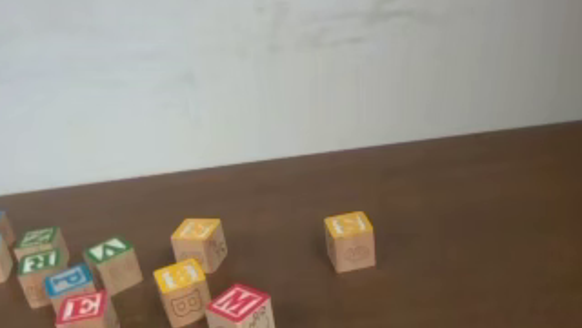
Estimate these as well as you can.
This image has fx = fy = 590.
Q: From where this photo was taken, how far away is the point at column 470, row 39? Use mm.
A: 592 mm
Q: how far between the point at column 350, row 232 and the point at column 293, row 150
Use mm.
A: 225 mm
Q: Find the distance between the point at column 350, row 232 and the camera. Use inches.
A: 16.6 in
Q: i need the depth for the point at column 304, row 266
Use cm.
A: 44.1 cm
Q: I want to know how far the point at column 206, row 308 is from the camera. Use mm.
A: 361 mm
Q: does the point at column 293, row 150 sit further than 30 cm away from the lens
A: Yes
